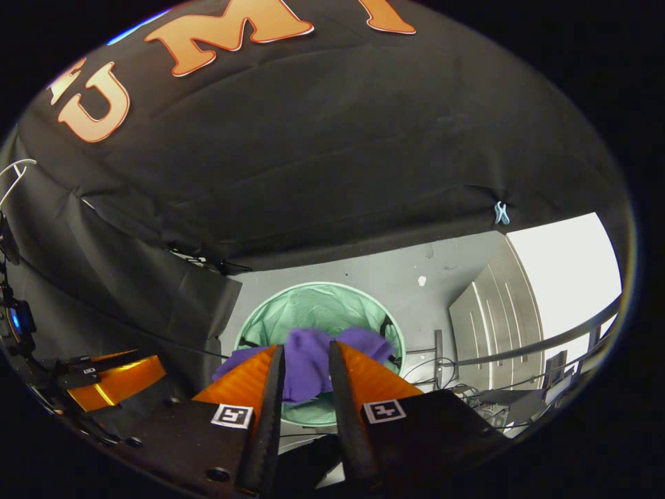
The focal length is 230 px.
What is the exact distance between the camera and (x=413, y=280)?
3.384ft

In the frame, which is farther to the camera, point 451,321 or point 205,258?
point 205,258

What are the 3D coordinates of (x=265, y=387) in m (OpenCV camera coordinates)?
(-0.030, 0.077, 0.085)

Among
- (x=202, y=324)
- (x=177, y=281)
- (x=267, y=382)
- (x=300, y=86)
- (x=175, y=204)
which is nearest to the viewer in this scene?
(x=267, y=382)

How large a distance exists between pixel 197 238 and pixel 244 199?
0.43 m

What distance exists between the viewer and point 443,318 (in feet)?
2.83

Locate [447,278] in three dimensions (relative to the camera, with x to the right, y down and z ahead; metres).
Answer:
(0.556, 0.148, 0.957)

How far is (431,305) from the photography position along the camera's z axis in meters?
0.93

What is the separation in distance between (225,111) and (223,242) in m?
0.79

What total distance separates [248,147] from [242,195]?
24.4cm

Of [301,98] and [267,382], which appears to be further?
[301,98]

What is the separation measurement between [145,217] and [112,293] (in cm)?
43.9

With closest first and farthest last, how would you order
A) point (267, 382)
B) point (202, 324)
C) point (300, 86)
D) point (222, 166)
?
point (267, 382)
point (300, 86)
point (222, 166)
point (202, 324)

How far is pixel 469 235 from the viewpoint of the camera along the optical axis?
1028mm

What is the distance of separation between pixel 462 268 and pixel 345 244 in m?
0.62

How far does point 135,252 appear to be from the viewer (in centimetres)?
68.3

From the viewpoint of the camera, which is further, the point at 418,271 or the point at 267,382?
the point at 418,271

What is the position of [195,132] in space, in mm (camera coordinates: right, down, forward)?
(-398, -417, 498)

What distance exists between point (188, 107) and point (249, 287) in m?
1.27

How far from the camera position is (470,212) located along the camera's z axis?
0.94 metres

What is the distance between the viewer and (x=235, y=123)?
1.687ft

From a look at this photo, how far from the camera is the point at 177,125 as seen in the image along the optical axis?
448mm

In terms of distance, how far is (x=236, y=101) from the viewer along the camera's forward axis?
0.45 metres
